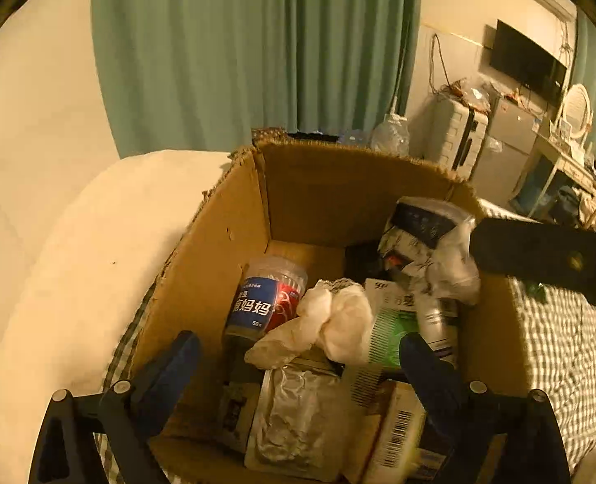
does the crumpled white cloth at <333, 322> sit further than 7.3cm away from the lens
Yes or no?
yes

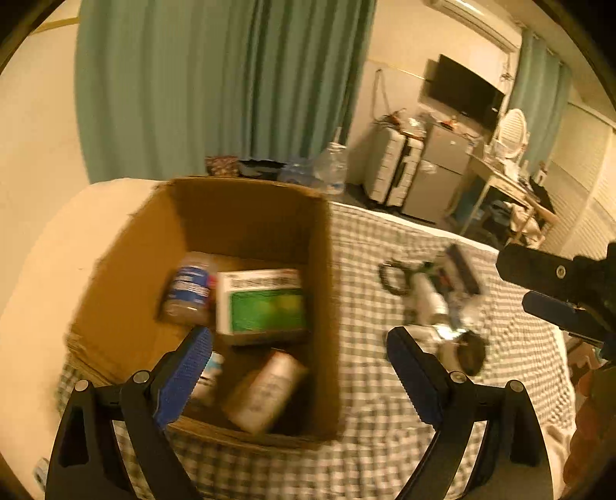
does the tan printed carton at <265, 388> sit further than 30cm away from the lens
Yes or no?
no

